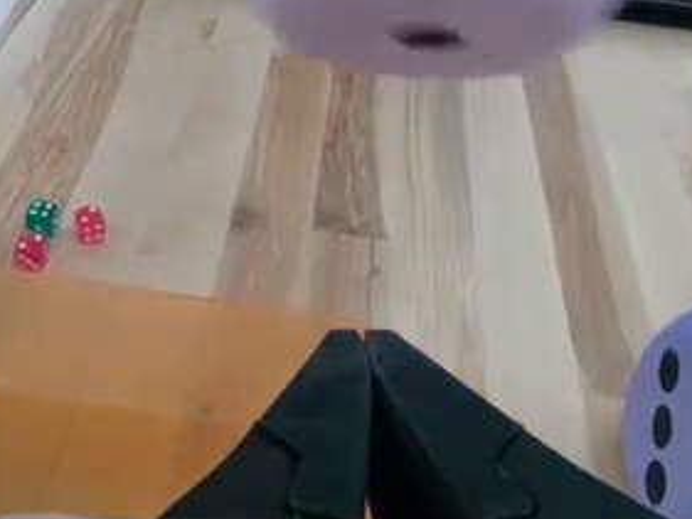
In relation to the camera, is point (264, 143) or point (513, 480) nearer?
point (513, 480)

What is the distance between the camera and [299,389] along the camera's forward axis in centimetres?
8.4

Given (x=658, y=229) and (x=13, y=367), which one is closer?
(x=13, y=367)

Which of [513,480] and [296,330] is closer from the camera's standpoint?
[513,480]

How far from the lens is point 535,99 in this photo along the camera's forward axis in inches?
21.57

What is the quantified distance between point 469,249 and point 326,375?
35.2 centimetres

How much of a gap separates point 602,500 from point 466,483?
1.0cm

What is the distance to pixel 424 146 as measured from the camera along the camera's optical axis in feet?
1.626

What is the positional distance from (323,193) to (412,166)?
0.204ft

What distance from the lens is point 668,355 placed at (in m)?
0.319

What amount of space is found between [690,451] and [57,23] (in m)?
0.472

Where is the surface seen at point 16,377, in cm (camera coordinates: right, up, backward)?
(-14.2, -5.1, -33.6)

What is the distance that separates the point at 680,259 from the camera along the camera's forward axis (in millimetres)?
451

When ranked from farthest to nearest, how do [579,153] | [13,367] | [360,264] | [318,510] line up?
[579,153]
[360,264]
[13,367]
[318,510]

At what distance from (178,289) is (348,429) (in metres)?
0.320

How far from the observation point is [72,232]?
0.402 meters

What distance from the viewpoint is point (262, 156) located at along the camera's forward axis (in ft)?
1.534

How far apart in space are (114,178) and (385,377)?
0.377m

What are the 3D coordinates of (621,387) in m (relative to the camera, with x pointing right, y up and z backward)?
(0.126, -0.059, -0.382)

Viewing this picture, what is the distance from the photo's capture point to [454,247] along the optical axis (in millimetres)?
434

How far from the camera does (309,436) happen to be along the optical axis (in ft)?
0.240

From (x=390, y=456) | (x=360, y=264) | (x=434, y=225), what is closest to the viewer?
(x=390, y=456)

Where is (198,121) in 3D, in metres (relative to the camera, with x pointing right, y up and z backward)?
(-0.091, 0.085, -0.483)
